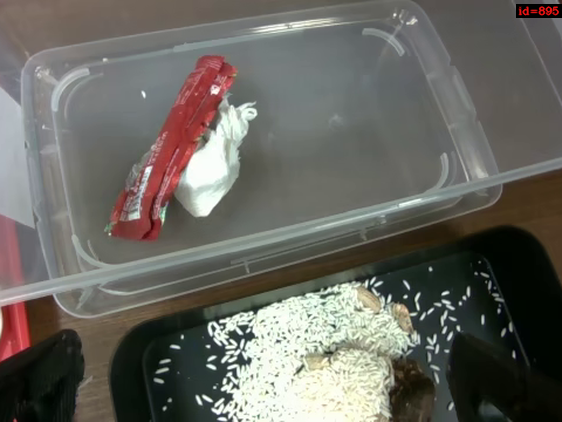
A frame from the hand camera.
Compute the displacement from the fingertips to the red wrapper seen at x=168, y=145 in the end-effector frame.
The TCP reaches the red wrapper seen at x=168, y=145 after a tool-frame translation of 5.7 centimeters to the left, 1.3 centimeters up and 14.4 centimeters forward.

